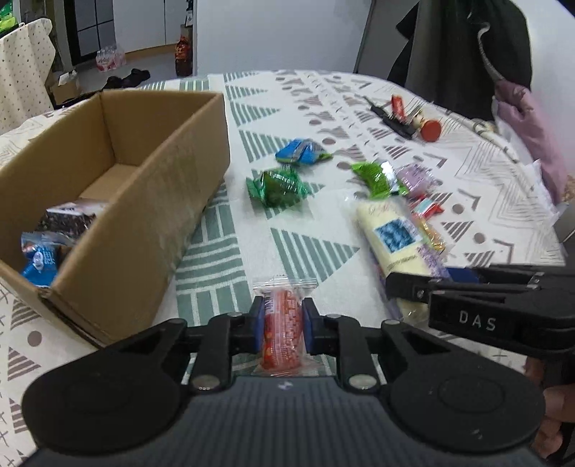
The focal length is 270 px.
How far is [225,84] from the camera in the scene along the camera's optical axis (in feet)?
1.37

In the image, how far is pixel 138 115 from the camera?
0.22m

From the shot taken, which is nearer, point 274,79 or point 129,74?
point 274,79

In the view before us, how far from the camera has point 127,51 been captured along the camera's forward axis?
1.70m

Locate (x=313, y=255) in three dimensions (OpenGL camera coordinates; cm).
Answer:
(2.5, -1.3, -22.0)

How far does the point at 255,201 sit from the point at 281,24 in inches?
52.98

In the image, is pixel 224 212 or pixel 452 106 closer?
pixel 224 212

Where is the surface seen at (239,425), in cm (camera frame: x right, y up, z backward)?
(-0.9, -3.9, -4.6)

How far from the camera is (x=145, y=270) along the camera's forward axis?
0.458 feet

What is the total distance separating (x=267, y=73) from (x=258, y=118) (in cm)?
19.1

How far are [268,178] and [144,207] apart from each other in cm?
12.3

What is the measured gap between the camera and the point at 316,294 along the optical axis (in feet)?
0.65

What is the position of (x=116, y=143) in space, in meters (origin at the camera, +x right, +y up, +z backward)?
(-0.192, 0.110, -0.249)

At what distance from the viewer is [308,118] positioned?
0.35 m

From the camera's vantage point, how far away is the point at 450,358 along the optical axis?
61mm

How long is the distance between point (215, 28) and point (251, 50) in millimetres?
240

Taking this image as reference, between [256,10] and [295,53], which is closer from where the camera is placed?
[256,10]

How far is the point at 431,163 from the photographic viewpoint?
12.90 inches

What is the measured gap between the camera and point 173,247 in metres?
0.17

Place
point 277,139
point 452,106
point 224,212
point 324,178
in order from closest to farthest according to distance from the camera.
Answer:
point 224,212 → point 324,178 → point 277,139 → point 452,106

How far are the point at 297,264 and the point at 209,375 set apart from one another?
154 millimetres

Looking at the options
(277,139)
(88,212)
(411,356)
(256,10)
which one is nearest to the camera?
(411,356)

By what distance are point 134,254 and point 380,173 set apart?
0.791ft
